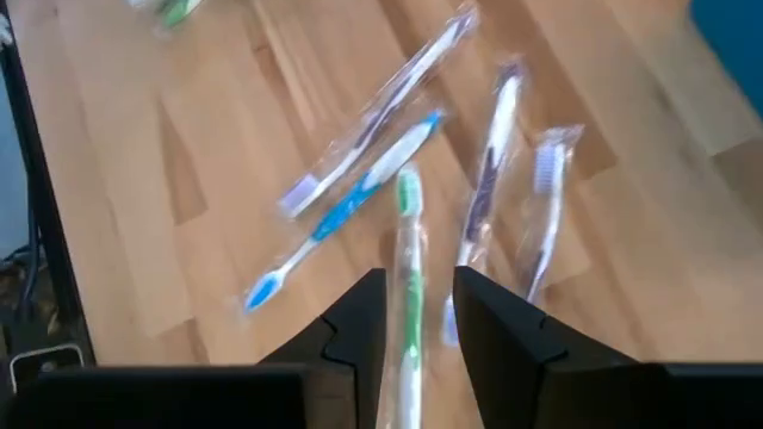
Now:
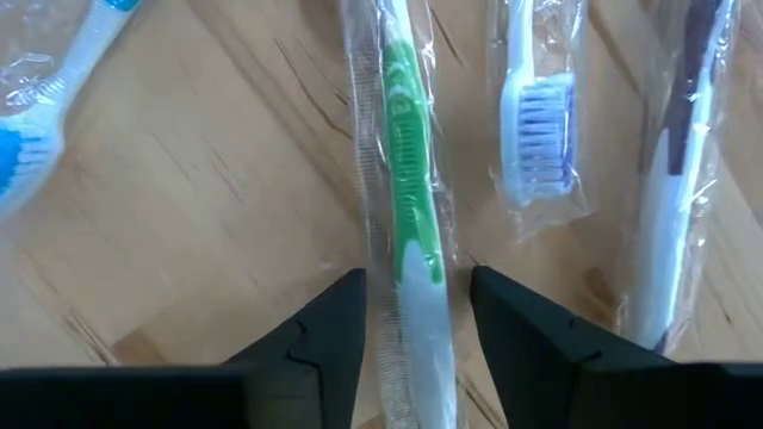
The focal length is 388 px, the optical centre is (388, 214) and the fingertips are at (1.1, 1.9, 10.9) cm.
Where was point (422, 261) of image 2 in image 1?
[409, 360]
